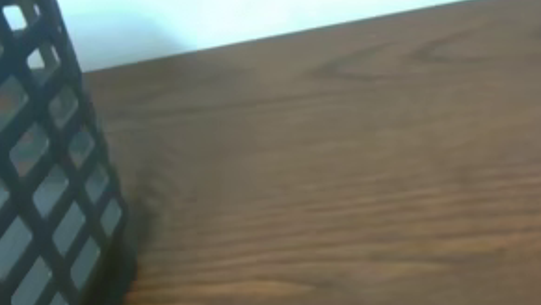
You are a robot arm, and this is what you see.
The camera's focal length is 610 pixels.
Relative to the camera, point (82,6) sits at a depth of 24.4 inches.
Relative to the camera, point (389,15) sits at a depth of 23.3 inches.
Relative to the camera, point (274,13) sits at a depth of 23.8 inches.
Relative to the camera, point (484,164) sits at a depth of 14.5 inches.
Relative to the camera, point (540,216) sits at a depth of 12.6 inches.
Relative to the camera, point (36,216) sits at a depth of 10.8 inches.
